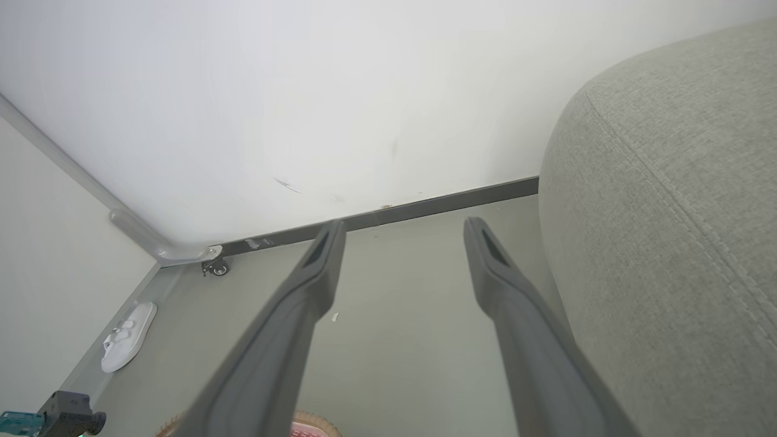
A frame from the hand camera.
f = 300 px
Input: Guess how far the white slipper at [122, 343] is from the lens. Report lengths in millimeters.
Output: Maybe 659 millimeters.
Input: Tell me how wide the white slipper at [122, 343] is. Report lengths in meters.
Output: Best guess: 0.069 meters.
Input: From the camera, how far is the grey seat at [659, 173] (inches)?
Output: I'd estimate 6.8 inches.
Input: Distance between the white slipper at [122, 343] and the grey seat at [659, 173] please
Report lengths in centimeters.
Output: Around 95.6 centimeters.
